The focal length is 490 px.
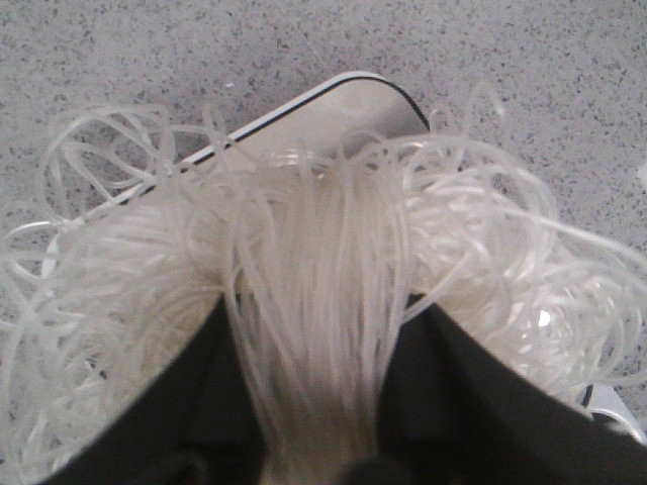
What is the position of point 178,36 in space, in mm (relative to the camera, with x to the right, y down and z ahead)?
(-60, -76, 206)

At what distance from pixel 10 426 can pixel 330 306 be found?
118mm

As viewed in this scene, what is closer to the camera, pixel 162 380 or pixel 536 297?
pixel 162 380

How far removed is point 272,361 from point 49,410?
0.085 meters

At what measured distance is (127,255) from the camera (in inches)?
5.28

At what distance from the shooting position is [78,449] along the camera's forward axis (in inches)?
5.35

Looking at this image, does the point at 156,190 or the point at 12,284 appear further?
the point at 12,284

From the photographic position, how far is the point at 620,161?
221mm

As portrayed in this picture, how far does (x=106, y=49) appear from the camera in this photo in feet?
0.658

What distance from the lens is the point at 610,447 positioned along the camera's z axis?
0.209 feet

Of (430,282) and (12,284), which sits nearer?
(430,282)

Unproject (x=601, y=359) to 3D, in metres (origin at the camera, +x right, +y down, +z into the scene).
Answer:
(0.105, 0.053, 0.191)

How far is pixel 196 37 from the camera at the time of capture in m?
0.207

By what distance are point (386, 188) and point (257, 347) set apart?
1.79 inches

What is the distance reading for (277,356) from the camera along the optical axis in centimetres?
9.4

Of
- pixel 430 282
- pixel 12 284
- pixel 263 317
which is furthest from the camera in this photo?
pixel 12 284

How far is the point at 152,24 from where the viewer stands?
206 mm

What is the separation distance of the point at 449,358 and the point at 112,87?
17.1 cm

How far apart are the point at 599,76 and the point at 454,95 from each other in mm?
72

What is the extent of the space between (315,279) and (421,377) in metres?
0.028

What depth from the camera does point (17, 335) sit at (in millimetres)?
150

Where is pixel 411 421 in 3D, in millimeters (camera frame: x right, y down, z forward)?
(13, 31, 76)

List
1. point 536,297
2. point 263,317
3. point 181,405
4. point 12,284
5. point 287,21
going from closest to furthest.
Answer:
point 181,405
point 263,317
point 536,297
point 12,284
point 287,21
